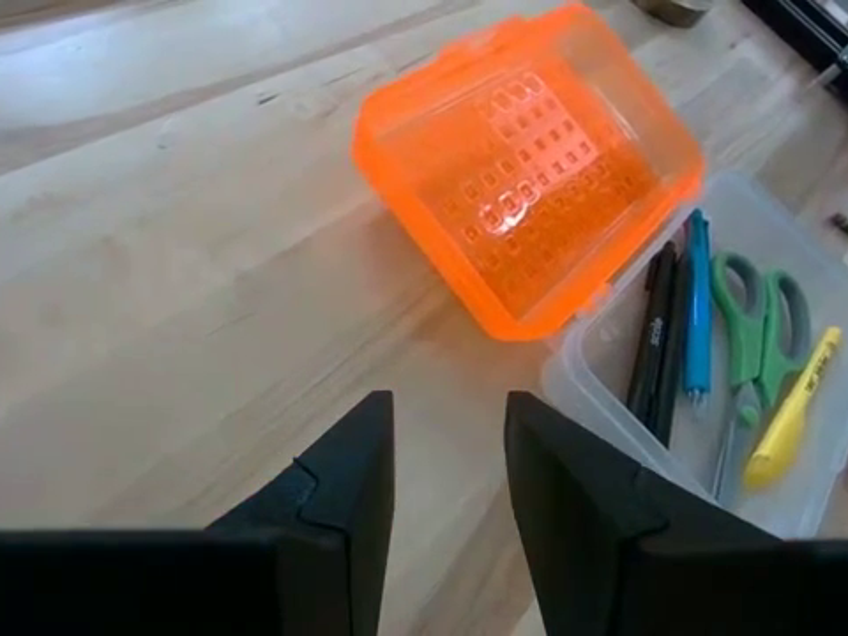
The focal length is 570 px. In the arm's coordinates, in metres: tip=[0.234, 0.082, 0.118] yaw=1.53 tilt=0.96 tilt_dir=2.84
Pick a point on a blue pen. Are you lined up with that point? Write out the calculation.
Blue pen: pixel (696, 361)
Going straight down, the gripper lands at: (313, 549)
Error right in the image ≈ 0.190 m
Error up in the image ≈ 0.103 m
Image right, in the arm's axes = (cos(yaw), sin(yaw)) = (cos(1.53), sin(1.53)) = (0.041, 0.999)
Image up, in the arm's axes = (-sin(yaw), cos(yaw)) = (-0.999, 0.041)
Move = error right × image right + error up × image up = 0.190 × (0.041, 0.999) + 0.103 × (-0.999, 0.041) = (-0.095, 0.194) m
New position = tip + move = (0.234, 0.082) + (-0.095, 0.194) = (0.139, 0.276) m
Length of the move = √((-0.095)² + 0.194²) = 0.216 m
Lined up (within 0.02 m)? 0.216 ≥ 0.02, so no
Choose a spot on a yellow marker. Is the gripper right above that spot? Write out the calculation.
Yellow marker: pixel (776, 453)
Going straight down, the gripper lands at: (313, 549)
Error right in the image ≈ 0.230 m
Error up in the image ≈ 0.058 m
Image right, in the arm's axes = (cos(yaw), sin(yaw)) = (cos(1.53), sin(1.53)) = (0.041, 0.999)
Image up, in the arm's axes = (-sin(yaw), cos(yaw)) = (-0.999, 0.041)
Move = error right × image right + error up × image up = 0.230 × (0.041, 0.999) + 0.058 × (-0.999, 0.041) = (-0.049, 0.232) m
New position = tip + move = (0.234, 0.082) + (-0.049, 0.232) = (0.185, 0.314) m
Length of the move = √((-0.049)² + 0.232²) = 0.237 m
Lined up (within 0.02 m)? 0.237 ≥ 0.02, so no
